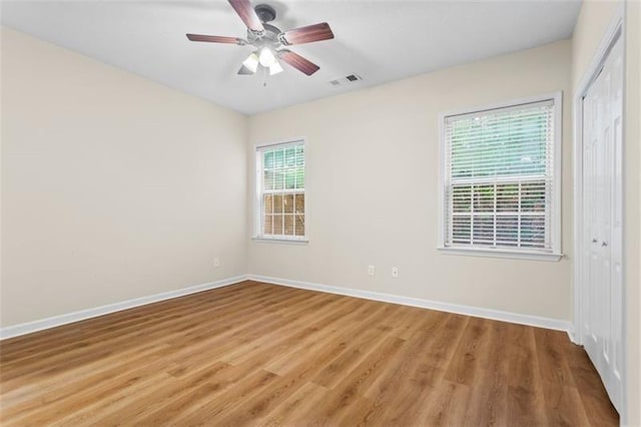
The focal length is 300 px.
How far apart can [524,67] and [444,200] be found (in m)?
1.55

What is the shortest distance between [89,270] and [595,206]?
4658 millimetres

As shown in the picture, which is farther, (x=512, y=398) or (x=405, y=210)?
(x=405, y=210)

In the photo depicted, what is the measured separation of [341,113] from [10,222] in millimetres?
3787

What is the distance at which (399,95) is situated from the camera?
3.84m

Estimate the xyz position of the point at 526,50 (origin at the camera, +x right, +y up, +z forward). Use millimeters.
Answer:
(2098, 1659, 3094)

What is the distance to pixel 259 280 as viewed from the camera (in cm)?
510

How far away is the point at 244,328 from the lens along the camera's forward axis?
9.86 feet

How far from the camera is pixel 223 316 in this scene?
336 cm

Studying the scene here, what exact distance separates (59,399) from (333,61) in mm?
3645

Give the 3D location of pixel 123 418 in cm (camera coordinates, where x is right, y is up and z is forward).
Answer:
(-107, -112, 165)

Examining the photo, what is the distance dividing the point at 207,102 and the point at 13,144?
2341 millimetres

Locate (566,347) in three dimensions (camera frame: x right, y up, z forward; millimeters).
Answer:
(2058, -1119, 2541)

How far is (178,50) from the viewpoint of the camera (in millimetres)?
3162

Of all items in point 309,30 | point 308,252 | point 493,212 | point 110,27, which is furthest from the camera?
point 308,252

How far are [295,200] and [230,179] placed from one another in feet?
3.71

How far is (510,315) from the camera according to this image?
313cm

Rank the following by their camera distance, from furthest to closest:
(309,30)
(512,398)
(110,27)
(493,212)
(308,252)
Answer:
(308,252)
(493,212)
(110,27)
(309,30)
(512,398)

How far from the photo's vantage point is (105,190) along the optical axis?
3.43m

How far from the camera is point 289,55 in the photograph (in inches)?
108

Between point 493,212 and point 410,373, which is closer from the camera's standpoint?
point 410,373

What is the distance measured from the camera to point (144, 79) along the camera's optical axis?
3.78m

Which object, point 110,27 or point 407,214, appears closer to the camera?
point 110,27
